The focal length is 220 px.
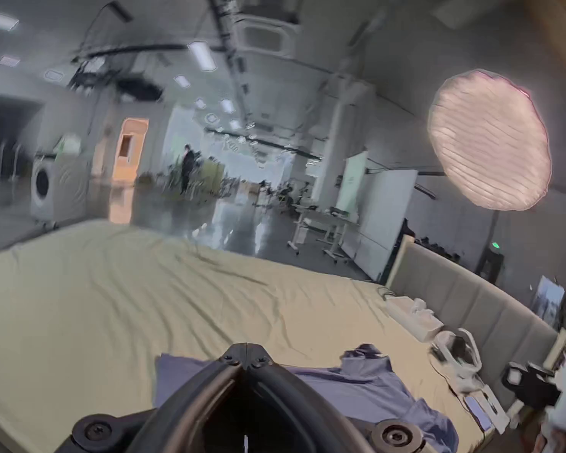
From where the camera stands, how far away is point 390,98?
18.744 ft

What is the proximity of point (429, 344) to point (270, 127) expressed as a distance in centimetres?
789.9

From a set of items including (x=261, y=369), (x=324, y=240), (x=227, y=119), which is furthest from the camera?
(x=227, y=119)

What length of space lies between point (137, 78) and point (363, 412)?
7498 millimetres

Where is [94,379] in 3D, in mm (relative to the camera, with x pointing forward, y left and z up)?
(214, 327, -265)

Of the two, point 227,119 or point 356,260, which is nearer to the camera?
point 356,260

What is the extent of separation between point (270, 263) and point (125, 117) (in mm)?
7748

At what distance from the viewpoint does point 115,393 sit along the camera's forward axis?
212 millimetres

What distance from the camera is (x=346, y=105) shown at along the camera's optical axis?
191.75 inches

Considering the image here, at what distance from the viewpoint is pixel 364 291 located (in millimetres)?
1197

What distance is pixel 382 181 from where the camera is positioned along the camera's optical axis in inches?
142.33

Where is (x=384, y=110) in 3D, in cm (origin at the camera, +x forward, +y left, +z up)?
(638.4, -352.7, 401.5)

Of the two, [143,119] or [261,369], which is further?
[143,119]

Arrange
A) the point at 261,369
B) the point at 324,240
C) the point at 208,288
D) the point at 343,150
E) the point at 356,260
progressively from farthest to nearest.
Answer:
the point at 343,150 → the point at 324,240 → the point at 356,260 → the point at 208,288 → the point at 261,369

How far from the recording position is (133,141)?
18.888 ft

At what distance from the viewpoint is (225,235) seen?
3344mm

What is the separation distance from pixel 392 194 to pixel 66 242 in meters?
3.729

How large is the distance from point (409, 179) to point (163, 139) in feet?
21.931

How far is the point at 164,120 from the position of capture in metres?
5.810

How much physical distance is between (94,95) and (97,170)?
2620 millimetres

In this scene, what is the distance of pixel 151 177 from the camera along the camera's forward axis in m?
5.906

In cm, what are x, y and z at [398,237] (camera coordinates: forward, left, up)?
(288.2, -167.9, -12.1)

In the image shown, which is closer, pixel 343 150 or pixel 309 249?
pixel 309 249
